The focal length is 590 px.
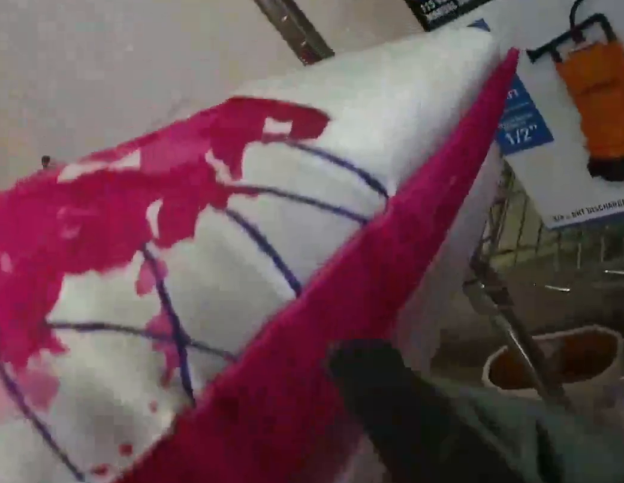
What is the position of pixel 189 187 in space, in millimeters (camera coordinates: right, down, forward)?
(-34, -16, 170)

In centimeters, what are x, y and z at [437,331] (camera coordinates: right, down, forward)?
(5.8, 4.1, 28.4)

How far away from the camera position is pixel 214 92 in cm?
120.3

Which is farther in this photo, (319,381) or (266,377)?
(319,381)

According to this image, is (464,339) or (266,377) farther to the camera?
(464,339)

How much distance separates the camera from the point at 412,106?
198mm

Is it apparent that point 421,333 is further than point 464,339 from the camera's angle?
No

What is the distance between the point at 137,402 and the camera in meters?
0.138

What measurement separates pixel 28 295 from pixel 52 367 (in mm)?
21

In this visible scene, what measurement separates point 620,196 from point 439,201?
0.370 meters

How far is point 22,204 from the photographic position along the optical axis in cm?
17.2

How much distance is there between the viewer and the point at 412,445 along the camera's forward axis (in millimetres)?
98

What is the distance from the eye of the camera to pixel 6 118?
1529 mm

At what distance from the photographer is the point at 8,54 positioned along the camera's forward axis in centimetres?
135.4

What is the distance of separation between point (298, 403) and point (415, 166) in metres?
0.082

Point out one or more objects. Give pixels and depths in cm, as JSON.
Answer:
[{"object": "cushion", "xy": [130, 250], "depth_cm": 15.3}]

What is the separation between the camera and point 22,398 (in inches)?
5.12
